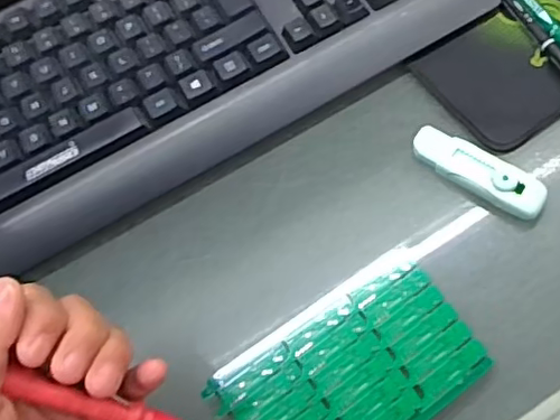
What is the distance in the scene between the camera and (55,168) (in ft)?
1.388

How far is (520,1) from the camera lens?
413mm

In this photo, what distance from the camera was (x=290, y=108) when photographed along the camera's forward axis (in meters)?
0.434

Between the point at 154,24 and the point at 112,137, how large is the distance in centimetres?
7.9

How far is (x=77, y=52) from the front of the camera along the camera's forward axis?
0.442 meters

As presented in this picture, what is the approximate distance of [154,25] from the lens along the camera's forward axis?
440 millimetres

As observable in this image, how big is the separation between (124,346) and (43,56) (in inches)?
8.61

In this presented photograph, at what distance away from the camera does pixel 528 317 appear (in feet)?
1.121

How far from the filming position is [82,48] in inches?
17.39

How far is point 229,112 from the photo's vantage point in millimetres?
425

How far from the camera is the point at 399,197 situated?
0.401 m

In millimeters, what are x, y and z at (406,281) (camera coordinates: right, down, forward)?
(75, 42, 367)

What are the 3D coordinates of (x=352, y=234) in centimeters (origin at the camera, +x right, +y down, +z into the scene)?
(4.8, 1.5, 40.0)

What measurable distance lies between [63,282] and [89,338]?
0.398ft

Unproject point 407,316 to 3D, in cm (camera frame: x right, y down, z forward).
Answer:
(7.3, 6.0, 35.5)

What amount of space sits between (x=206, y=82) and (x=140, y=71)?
4.1cm

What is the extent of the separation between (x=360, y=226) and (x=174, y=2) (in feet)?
0.619

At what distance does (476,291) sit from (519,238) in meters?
0.042
